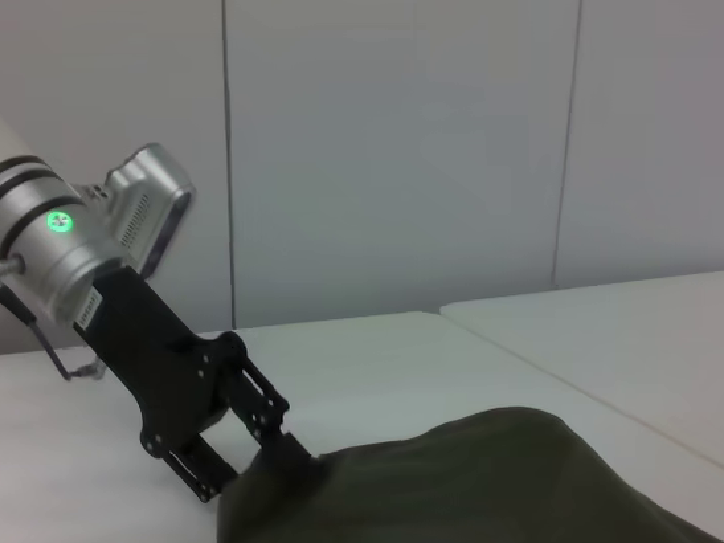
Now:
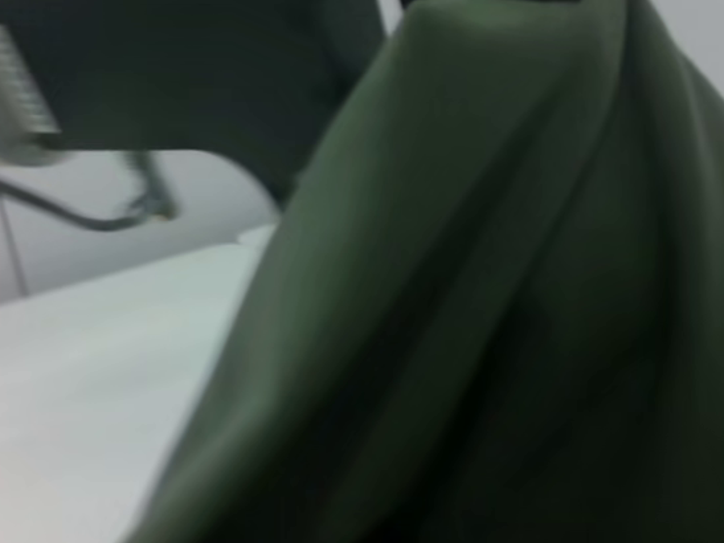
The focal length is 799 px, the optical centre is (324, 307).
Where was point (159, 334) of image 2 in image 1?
[365, 403]
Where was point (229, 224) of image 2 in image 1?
[441, 296]
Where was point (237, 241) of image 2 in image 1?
[448, 318]
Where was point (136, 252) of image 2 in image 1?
[349, 307]
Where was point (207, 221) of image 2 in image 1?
[420, 290]
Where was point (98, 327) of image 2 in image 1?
[309, 382]
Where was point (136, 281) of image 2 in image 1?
[348, 340]
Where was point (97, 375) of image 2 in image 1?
[305, 433]
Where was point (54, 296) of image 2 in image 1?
[272, 338]
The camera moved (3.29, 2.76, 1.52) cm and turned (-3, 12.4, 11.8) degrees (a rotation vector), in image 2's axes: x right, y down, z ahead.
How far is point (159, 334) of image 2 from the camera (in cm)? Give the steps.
In image 1: (365, 403)
Lens distortion: small
Corrected for the turn = (365, 403) rotated by (3, -12.4, -11.8) degrees = (207, 369)
Shift in x = 207 − 159 = 48 px
Pixels from centre = 207 − 324 = -117 px
Depth = (focal length × move right − pixels from centre × move ahead) ÷ shift = (799 × 3.29 − (-117) × 1.52) ÷ 48 = (2628.71 − (-177.84)) ÷ 48 = 2806.55 ÷ 48 = 58.5 cm
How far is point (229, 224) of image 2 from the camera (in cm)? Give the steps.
In image 1: (441, 296)
Lens distortion: small
Corrected for the turn = (441, 296) rotated by (3, -12.4, -11.8) degrees = (259, 249)
Shift in x = 259 − 229 = 30 px
Pixels from centre = 259 − 324 = -65 px
Depth = (focal length × move right − pixels from centre × move ahead) ÷ shift = (799 × 3.29 − (-65) × 1.52) ÷ 30 = (2628.71 − (-98.8)) ÷ 30 = 2727.51 ÷ 30 = 90.9 cm
